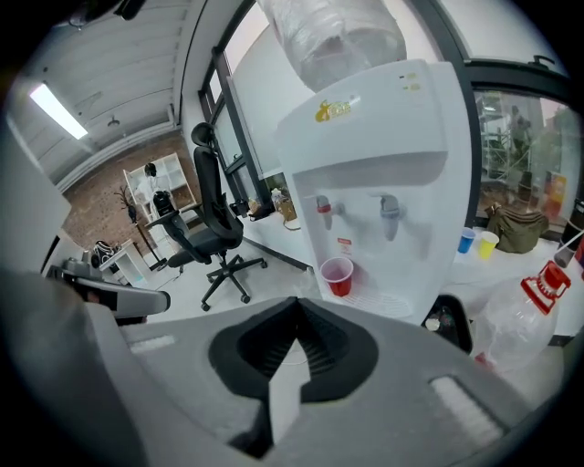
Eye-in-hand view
What's the length of the vector from the red label @ (x=345, y=244) to the small yellow logo @ (x=333, y=109) in cm?
Answer:
25.2 cm or so.
camera to the red label @ (x=345, y=244) distance pls
In cm, please.
Answer:
The red label @ (x=345, y=244) sits about 29.7 cm away.
The small yellow logo @ (x=333, y=109) — depth in cm?
Answer:
Looks like 14.2 cm.
